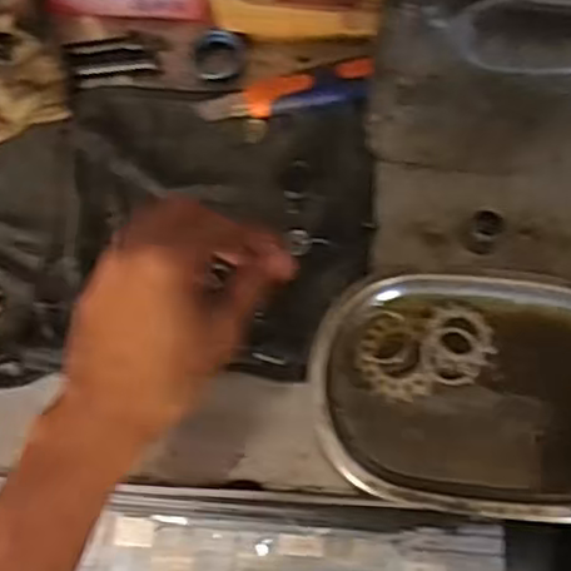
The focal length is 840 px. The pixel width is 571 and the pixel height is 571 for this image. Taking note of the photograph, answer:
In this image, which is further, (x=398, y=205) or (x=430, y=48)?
(x=398, y=205)

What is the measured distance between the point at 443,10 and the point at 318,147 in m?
0.186

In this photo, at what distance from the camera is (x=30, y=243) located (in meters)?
0.600

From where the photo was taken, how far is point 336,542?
134.9 cm

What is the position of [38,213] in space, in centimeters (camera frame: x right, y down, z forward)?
(-18.0, -5.3, 61.0)

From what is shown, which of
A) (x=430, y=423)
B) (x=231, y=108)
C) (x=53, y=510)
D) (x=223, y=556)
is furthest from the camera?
(x=223, y=556)

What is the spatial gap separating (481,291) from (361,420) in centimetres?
11.8

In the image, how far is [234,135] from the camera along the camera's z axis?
24.00 inches

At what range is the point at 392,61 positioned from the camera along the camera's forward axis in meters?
0.480

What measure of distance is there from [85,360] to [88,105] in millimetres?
273

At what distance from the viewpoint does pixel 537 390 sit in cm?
65.5

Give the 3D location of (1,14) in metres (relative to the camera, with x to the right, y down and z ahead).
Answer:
(-0.198, -0.189, 0.578)

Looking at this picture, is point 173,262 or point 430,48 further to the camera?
point 430,48

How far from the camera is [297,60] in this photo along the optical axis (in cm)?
63.4

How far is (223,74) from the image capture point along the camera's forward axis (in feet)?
2.052

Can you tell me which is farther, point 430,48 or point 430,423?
point 430,423

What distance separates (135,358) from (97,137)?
0.274 metres

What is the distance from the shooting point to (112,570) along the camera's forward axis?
1.348m

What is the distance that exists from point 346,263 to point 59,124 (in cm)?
23.7

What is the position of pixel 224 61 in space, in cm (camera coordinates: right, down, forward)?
(-4.6, -16.9, 62.6)

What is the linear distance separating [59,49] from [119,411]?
0.338 meters

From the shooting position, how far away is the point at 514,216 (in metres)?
0.603

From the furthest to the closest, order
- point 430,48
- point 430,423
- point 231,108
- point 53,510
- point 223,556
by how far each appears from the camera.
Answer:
point 223,556 → point 231,108 → point 430,423 → point 430,48 → point 53,510
